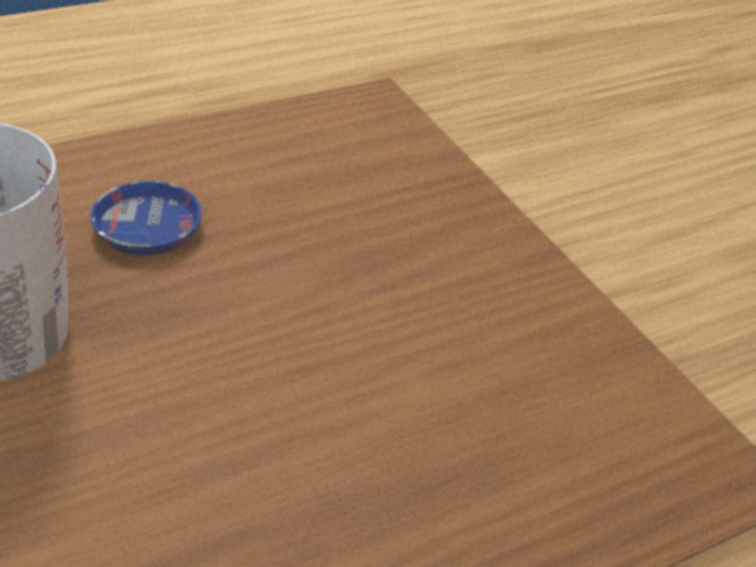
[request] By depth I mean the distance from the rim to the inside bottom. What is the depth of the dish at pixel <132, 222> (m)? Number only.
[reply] 0.007
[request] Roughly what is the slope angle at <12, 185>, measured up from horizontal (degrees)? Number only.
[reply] 88
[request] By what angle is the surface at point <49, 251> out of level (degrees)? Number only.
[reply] 88
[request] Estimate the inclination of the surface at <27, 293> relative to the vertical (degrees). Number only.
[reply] 3
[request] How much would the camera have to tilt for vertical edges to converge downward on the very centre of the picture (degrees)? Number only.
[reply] 49
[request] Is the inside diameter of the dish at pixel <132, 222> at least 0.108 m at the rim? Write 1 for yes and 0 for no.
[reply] 0
